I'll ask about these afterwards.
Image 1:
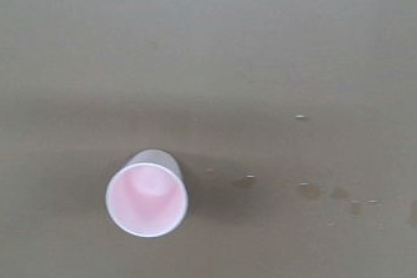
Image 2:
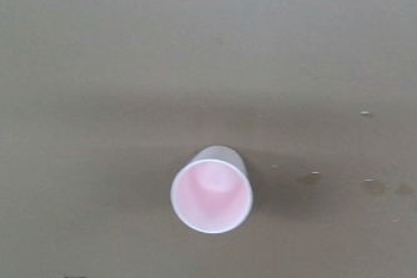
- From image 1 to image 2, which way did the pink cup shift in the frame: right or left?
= right
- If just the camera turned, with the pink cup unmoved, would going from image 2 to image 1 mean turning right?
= yes
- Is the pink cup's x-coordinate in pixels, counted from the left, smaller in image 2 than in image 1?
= no
